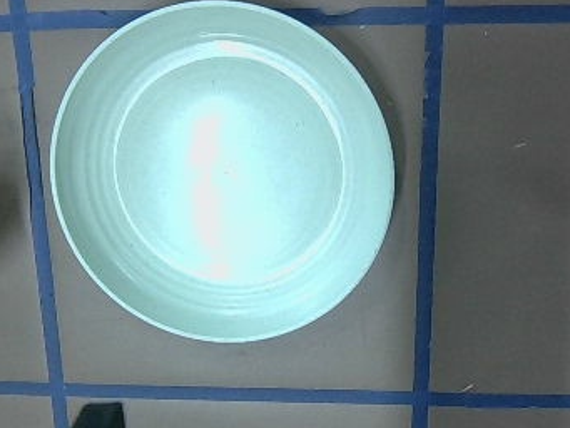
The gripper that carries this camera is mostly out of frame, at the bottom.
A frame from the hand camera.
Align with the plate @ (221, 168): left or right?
Left.

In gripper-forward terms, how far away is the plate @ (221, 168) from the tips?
30.9cm.

